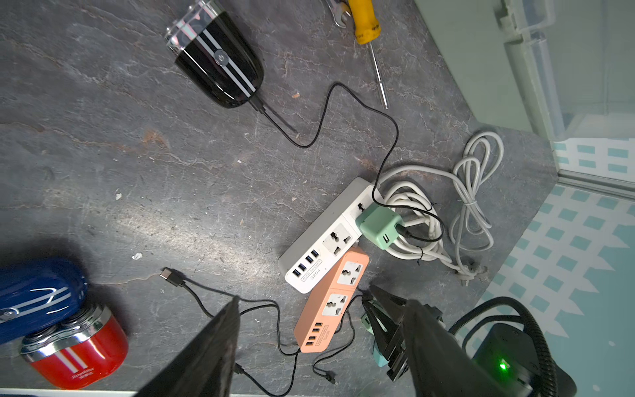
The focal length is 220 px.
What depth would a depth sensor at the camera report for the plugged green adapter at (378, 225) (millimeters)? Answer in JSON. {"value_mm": 261}
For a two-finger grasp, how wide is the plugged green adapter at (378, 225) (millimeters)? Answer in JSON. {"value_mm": 52}
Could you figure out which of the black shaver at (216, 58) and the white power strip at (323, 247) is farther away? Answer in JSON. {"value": "white power strip"}
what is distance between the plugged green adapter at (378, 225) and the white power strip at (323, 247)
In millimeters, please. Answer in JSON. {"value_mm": 73}
